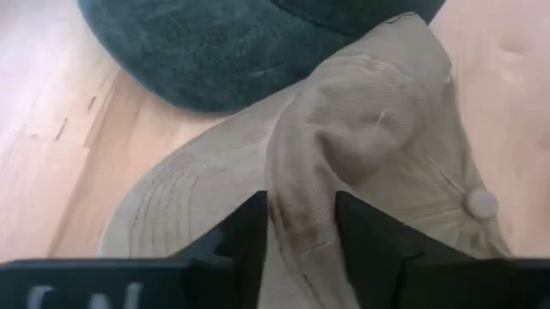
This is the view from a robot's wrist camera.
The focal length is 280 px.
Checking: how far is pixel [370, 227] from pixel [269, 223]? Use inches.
1.7 inches
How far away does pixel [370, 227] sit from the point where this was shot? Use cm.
7.4 centimeters
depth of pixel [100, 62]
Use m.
0.173 meters
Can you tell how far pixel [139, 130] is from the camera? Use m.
0.163 meters
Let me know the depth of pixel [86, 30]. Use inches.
7.0 inches
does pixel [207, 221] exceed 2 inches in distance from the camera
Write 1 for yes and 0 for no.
1
